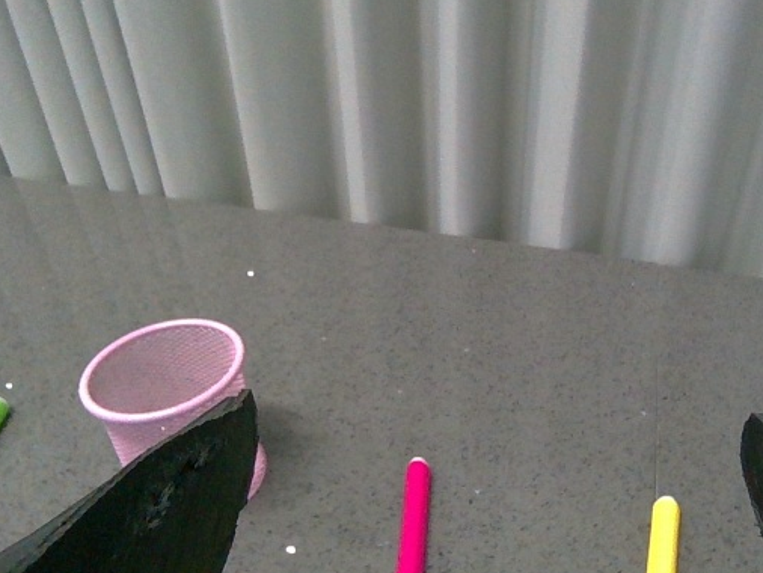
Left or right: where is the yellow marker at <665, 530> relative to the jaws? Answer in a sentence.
To center on the yellow marker at <665, 530>, the arm must translate right.
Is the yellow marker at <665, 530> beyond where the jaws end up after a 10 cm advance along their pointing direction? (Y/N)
Y
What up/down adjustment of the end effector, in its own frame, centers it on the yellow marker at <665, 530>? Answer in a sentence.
The up/down offset of the yellow marker at <665, 530> from the tool axis, in the gripper's own frame, is 22.8 cm down.
